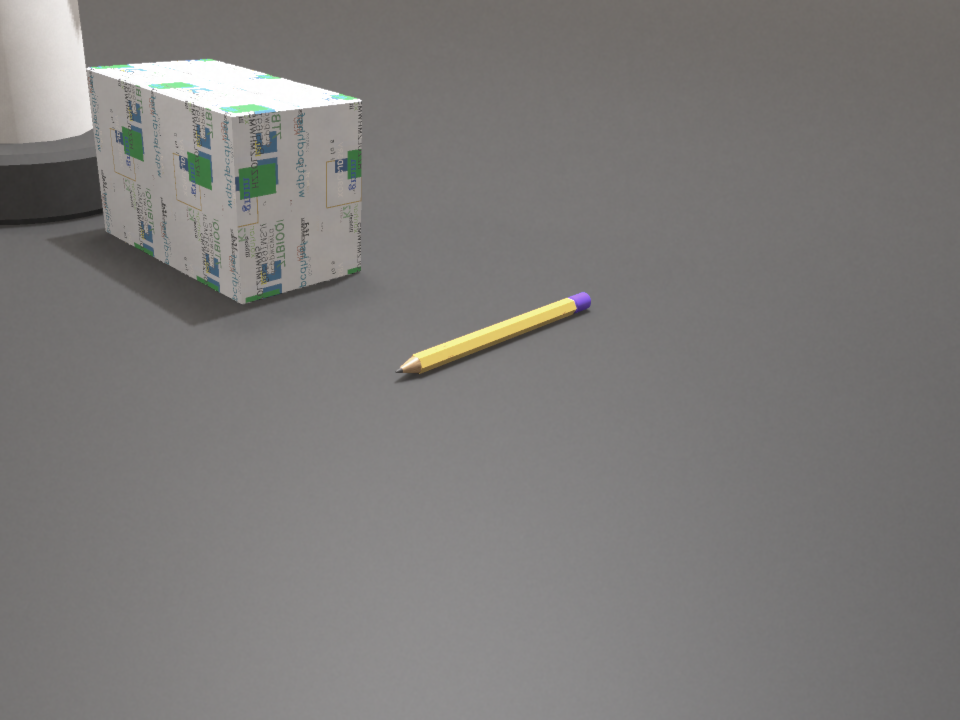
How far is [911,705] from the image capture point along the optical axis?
208mm

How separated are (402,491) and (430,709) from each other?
8.2 centimetres

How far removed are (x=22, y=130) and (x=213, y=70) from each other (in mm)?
109

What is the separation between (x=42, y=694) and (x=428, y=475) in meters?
0.120

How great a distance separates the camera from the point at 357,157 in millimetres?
403

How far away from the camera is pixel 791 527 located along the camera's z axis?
0.877 feet

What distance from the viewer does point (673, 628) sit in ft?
0.741

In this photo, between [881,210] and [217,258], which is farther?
[881,210]

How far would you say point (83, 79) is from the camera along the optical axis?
48.6 cm

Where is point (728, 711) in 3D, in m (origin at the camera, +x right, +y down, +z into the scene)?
(0.055, 0.078, 0.203)

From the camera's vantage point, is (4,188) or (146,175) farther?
(4,188)

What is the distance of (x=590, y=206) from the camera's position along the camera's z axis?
55.1cm

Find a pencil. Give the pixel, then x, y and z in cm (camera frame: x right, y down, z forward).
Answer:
[494, 334], at (0.6, -1.0, 36.2)

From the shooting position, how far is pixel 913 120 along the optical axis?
884 millimetres

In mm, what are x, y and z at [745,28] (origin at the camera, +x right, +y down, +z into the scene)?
(459, -573, 1592)

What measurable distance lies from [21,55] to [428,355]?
0.275 metres

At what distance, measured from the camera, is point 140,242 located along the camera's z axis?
43.3 centimetres

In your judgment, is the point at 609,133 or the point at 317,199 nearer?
the point at 317,199
